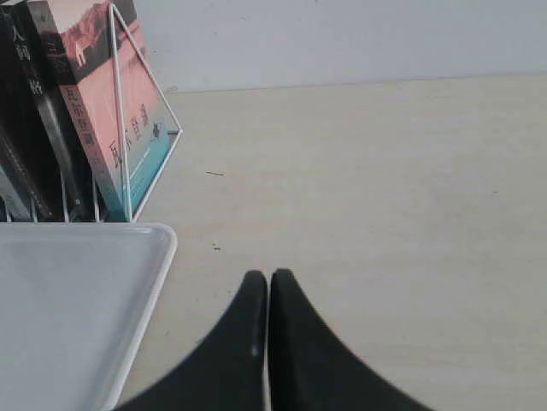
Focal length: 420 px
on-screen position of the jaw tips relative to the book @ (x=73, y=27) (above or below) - below
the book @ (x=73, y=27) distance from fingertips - 12.0 in
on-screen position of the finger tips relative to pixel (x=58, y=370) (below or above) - above
